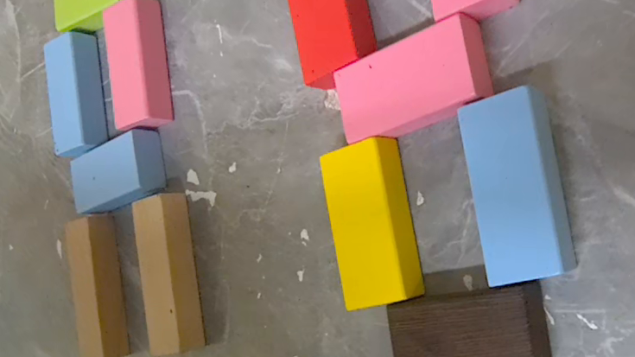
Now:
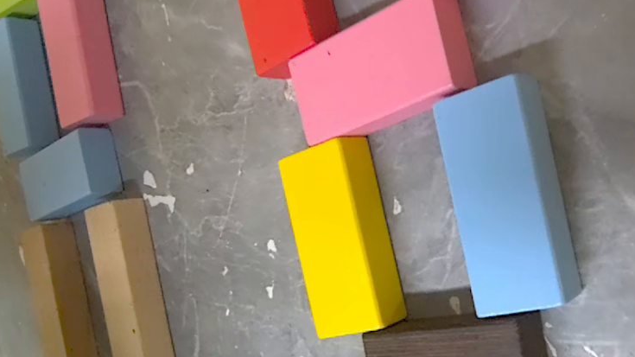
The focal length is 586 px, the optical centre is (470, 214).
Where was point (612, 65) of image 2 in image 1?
[605, 81]
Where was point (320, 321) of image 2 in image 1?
[350, 295]
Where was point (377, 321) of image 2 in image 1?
[400, 294]
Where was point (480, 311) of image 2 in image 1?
[491, 283]
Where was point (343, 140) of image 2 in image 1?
[378, 139]
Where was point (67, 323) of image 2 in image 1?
[103, 308]
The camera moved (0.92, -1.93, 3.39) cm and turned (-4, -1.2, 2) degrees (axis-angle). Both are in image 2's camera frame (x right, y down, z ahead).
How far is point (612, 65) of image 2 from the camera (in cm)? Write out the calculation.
Same point in image 1: (605, 81)
Lens distortion: small, but non-square pixels can throw off triangulation
Depth ≈ 15.8 cm
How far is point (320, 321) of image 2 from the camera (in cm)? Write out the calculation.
Same point in image 1: (350, 295)
Lens distortion: small, but non-square pixels can throw off triangulation
Depth ≈ 20.1 cm
